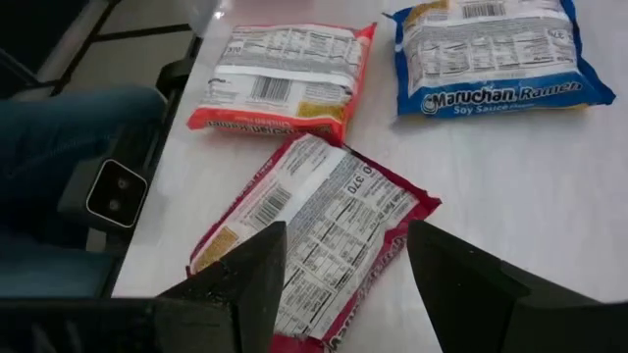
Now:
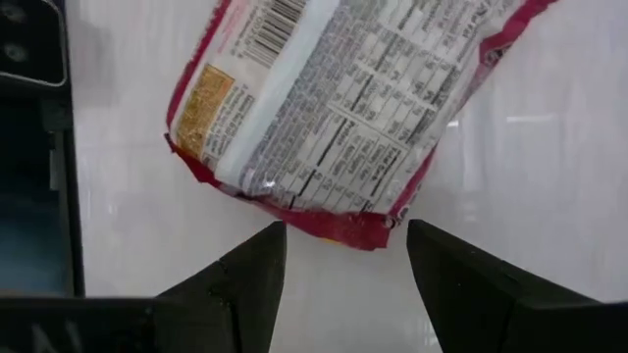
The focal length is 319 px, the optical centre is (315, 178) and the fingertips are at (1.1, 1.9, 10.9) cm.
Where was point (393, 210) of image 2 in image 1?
[326, 337]
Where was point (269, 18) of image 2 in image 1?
[265, 205]
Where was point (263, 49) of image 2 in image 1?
[259, 222]
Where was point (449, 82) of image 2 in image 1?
[362, 253]
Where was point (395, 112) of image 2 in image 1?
[329, 267]
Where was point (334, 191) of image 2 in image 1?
[285, 316]
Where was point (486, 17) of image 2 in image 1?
[384, 219]
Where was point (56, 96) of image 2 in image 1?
[119, 232]
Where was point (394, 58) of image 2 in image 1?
[332, 235]
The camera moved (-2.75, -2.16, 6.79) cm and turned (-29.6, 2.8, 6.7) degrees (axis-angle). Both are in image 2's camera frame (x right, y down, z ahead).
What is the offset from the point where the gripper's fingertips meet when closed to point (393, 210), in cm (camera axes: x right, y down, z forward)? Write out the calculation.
Match in image 1: (326, 337)
Lens distortion: small
Without the rotation = (326, 337) rotated by (29.6, -2.8, -6.7) degrees = (317, 160)
Disparity in x = 317 − 393 = -76 px
Pixels from centre = 317 − 315 = 2 px
Depth = (focal length × move right − pixels from centre × move ahead) / disparity = (319 × (-2.75) − 2 × 6.79) / (-76) = (-877.25 − 13.58) / (-76) = -890.83 / (-76) = 11.7 cm
Right of the camera = (x − centre x) × depth / focal length = (393 − 315) × 11.7 / 319 = 2.9 cm
Down from the camera = (y − centre y) × depth / focal length = (210 − 178) × 11.7 / 319 = 1.2 cm
From the fingertips = (right, down, depth) − fingertips = (2.9, 1.2, 11.7) − (1.1, 1.9, 10.9) = (1.8, -0.7, 0.8) cm
Between the fingers? maybe
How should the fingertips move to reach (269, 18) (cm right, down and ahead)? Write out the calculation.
Match in image 1: (265, 205)
Lens distortion: small
Without the rotation = (265, 205) rotated by (29.6, -2.8, -6.7) degrees = (237, 38)
Disparity in x = 237 − 269 = -32 px
Pixels from centre = 237 − 315 = -78 px
Depth = (focal length × move right − pixels from centre × move ahead) / disparity = (319 × (-2.75) − (-78) × 6.79) / (-32) = (-877.25 − (-529.62)) / (-32) = -347.63 / (-32) = 10.9 cm
Right of the camera = (x − centre x) × depth / focal length = (269 − 315) × 10.9 / 319 = -1.6 cm
Down from the camera = (y − centre y) × depth / focal length = (18 − 178) × 10.9 / 319 = -5.5 cm
From the fingertips = (right, down, depth) − fingertips = (-1.6, -5.5, 10.9) − (1.1, 1.9, 10.9) = (-2.7, -7.4, 0.0) cm
Between the fingers? no
